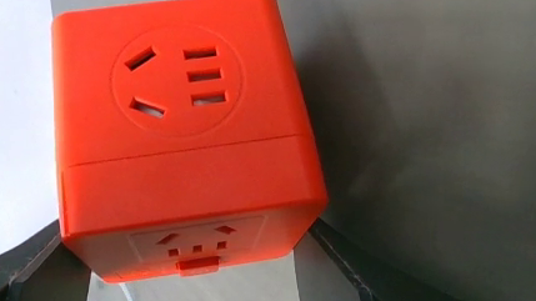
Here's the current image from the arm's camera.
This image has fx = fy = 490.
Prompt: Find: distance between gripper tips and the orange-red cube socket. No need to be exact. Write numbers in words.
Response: Five centimetres

